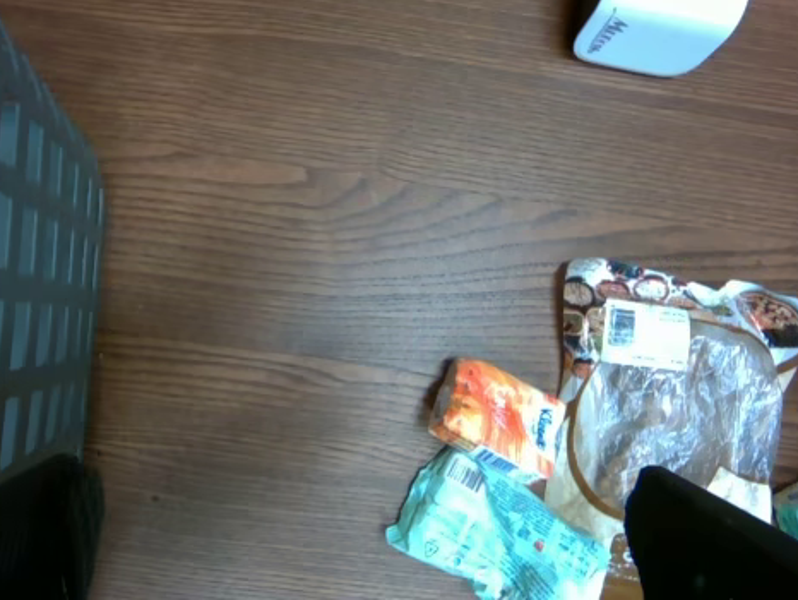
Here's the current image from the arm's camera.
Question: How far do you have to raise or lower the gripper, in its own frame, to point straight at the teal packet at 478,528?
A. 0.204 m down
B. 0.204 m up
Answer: A

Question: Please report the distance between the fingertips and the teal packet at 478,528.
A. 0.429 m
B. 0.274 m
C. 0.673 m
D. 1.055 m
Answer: B

